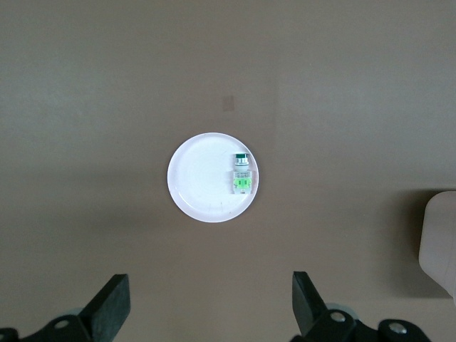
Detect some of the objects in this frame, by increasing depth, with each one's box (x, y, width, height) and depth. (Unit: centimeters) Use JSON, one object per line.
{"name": "white plastic object", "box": [419, 191, 37, 113], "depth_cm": 54.5}
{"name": "small glass vial", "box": [233, 153, 19, 42], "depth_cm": 55.1}
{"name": "white round plate", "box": [167, 133, 92, 89], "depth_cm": 57.2}

